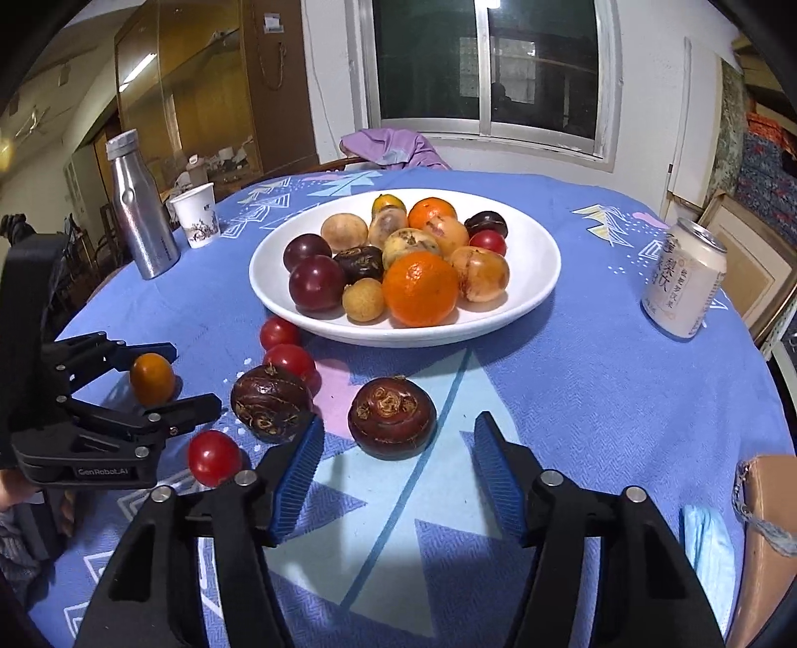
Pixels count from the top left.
**Is there more horizontal room between the red tomato at (214,455) and the right edge of the photo than between it and the left edge?**
yes

**Would it be wrong to deny that the dark brown fruit at (391,414) is to the left of the red tomato at (214,455), from the camera's perspective?**
no

**If a horizontal line swept down the image from its top edge, which would it touch first, the orange fruit at (419,286) or the red tomato at (214,455)?**
the orange fruit

**With y measured downward from the top of the image, whose center has the higher y number, the orange fruit at (419,286) or the dark brown fruit at (391,414)?**
the dark brown fruit

